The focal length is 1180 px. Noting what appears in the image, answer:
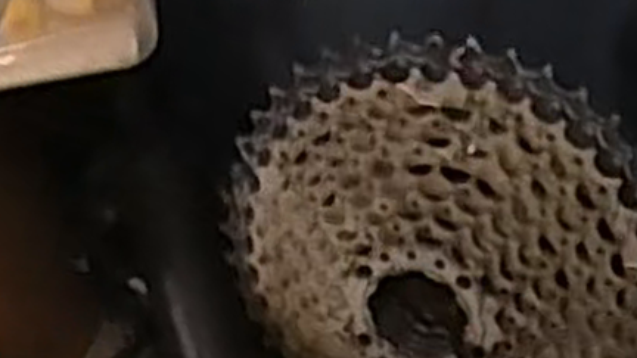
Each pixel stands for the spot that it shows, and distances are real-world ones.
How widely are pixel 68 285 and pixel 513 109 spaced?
7.81 inches

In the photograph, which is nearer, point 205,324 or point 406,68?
point 406,68

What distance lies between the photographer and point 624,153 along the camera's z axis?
1.163 feet

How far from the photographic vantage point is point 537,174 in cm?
36.0

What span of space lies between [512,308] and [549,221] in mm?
30

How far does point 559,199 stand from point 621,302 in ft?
0.134

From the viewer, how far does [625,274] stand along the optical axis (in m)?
0.365

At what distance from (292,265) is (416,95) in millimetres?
81

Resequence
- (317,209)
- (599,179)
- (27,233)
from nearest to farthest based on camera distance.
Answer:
(599,179) → (317,209) → (27,233)

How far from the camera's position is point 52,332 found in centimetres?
46.7

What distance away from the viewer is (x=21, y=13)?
0.366 meters

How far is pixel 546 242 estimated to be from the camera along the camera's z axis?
0.363 meters

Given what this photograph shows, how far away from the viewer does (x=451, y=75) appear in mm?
365

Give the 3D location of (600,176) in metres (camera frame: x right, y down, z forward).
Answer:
(0.087, -0.001, 0.356)

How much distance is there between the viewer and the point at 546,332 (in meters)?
0.373

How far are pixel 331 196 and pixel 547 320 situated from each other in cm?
8.1

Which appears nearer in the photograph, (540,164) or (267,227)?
(540,164)

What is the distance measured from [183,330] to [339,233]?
77 mm

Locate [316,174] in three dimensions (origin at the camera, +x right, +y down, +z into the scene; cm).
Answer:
(-0.1, -0.1, 39.3)

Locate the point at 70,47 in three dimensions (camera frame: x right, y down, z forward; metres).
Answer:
(-0.072, -0.038, 0.360)

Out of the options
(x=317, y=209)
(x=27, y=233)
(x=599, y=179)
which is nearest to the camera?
(x=599, y=179)

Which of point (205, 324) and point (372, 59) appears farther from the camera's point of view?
point (205, 324)

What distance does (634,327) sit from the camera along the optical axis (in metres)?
0.372
